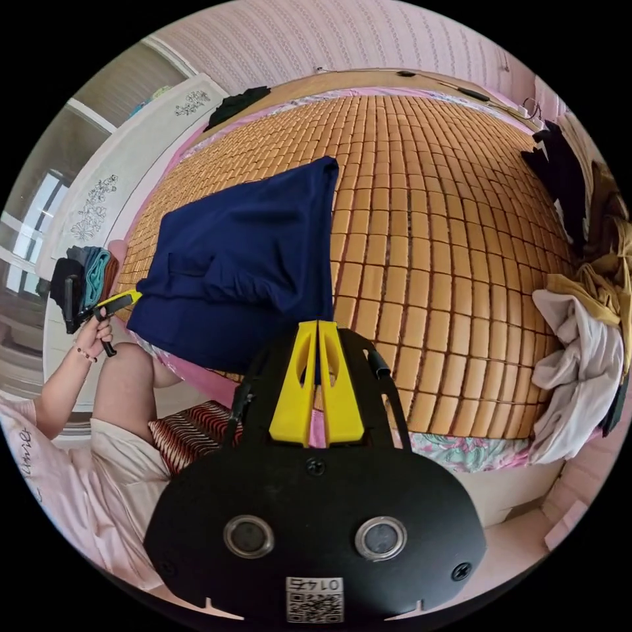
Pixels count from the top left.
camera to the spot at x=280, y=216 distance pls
Depth: 25.4 centimetres.
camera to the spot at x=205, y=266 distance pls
Depth: 29.3 centimetres.
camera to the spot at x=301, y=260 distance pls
Depth: 23.0 centimetres.
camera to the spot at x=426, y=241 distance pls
Depth: 19.8 centimetres.
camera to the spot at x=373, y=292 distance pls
Depth: 20.9 centimetres.
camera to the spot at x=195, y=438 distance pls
Depth: 30.5 centimetres.
